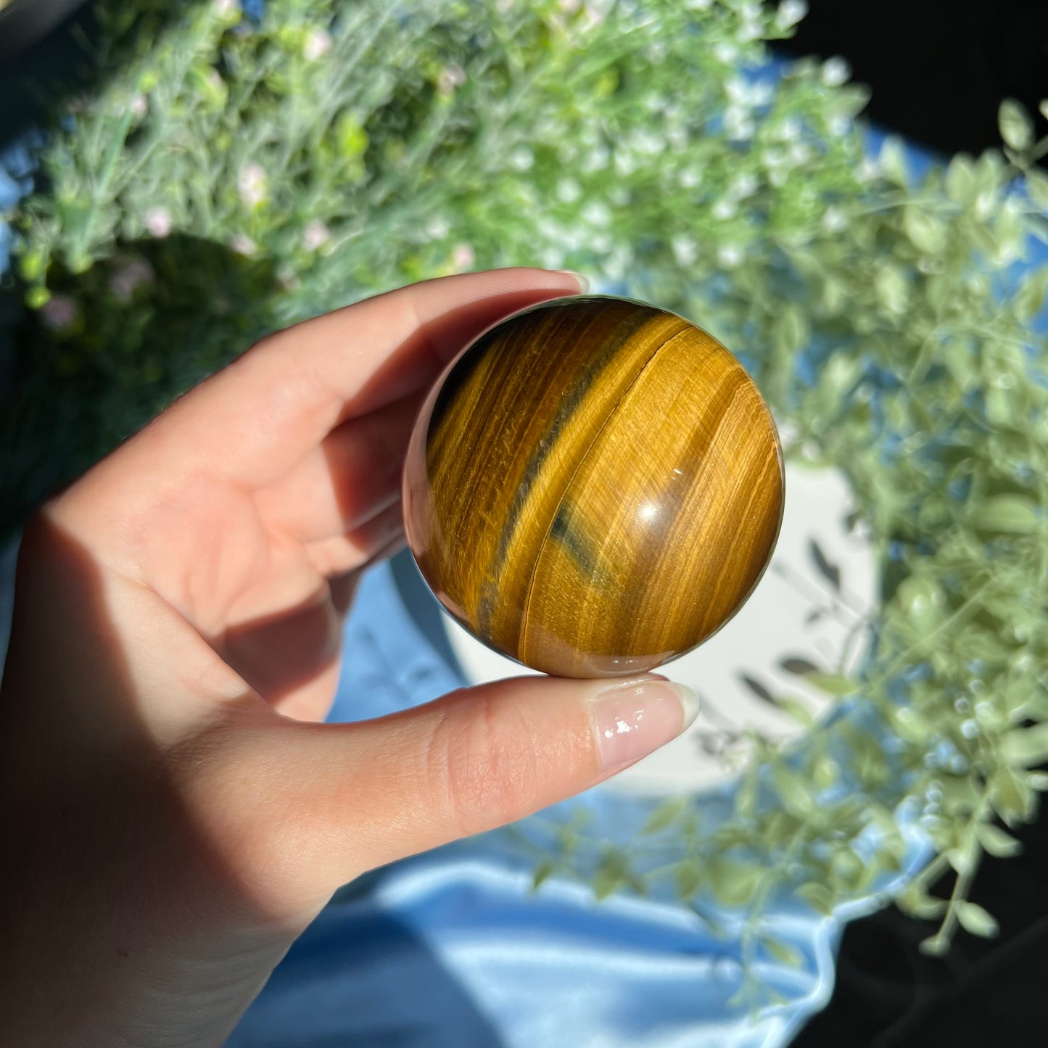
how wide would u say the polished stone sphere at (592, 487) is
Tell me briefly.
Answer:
About 2.3 inches, judging by the image.
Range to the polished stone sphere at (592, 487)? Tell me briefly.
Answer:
8.3 inches or so.
